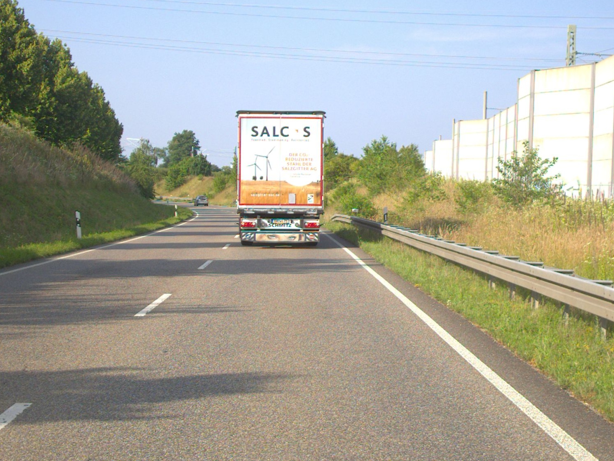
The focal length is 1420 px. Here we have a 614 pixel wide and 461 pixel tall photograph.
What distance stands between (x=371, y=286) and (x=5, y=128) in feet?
160

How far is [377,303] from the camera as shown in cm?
2014

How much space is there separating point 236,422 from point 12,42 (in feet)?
241

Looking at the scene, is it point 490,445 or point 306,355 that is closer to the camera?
point 490,445

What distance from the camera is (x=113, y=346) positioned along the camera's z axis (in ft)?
46.3

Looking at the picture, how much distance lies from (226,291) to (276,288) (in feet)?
4.40

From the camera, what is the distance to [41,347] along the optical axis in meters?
13.9

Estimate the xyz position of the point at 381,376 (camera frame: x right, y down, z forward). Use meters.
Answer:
(0.63, 1.23, 12.01)

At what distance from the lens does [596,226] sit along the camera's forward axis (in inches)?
1134

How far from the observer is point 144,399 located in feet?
34.4

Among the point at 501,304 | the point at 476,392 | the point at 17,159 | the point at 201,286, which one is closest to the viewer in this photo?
the point at 476,392

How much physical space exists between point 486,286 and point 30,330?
9339mm

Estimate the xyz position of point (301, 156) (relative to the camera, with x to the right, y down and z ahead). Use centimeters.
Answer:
(-17, -212, 4090)

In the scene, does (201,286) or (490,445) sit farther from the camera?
(201,286)

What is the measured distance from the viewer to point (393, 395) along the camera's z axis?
432 inches

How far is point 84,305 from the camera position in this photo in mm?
19108

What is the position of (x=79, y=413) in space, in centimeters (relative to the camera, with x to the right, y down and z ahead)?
(-157, 125, 980)

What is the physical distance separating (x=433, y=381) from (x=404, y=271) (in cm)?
1680

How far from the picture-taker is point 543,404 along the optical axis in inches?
412

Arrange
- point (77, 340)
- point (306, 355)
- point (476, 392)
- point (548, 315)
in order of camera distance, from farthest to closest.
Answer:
point (548, 315) > point (77, 340) > point (306, 355) > point (476, 392)

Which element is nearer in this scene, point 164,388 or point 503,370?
point 164,388

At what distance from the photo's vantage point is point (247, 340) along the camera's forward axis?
48.3 feet

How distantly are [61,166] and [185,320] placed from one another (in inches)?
2255
